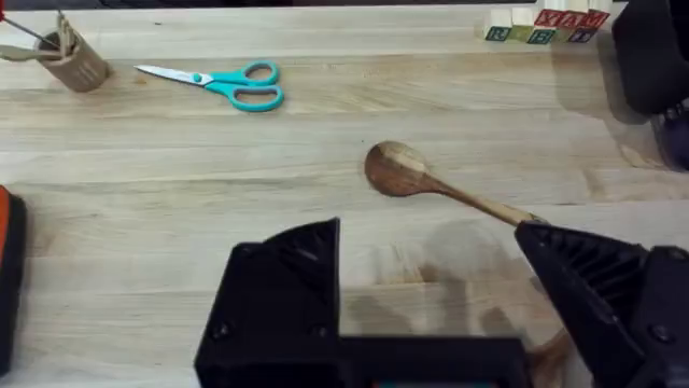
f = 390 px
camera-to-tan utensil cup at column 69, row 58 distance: 0.481 meters
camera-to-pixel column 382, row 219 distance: 0.485 meters
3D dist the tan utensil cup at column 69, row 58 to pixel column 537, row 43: 0.627 meters
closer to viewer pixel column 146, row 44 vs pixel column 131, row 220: Pixel column 131, row 220
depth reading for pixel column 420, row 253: 0.473 meters
